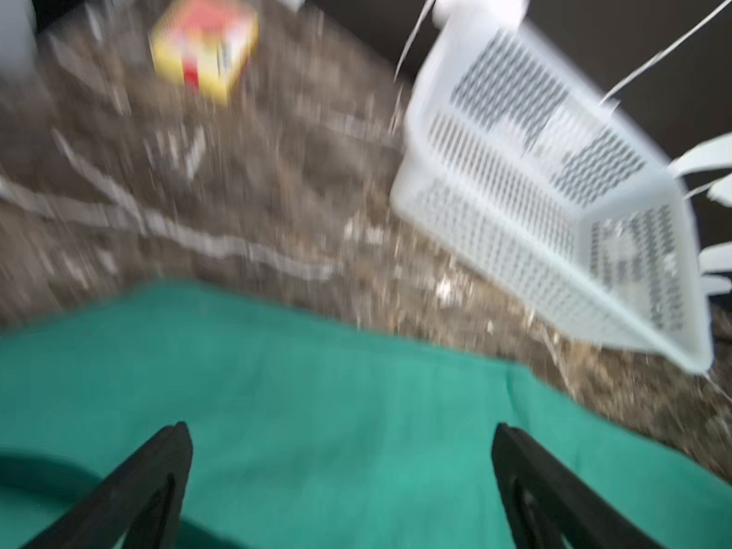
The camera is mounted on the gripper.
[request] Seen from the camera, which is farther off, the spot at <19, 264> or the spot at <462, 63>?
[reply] the spot at <462, 63>
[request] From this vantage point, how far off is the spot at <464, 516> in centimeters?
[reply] ~25.5 cm
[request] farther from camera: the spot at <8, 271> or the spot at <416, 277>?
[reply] the spot at <416, 277>
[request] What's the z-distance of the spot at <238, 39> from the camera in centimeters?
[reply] ~30.4 cm
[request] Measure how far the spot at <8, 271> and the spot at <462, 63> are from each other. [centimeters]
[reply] ~46.4 cm
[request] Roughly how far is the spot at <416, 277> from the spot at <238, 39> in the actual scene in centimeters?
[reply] ~29.1 cm
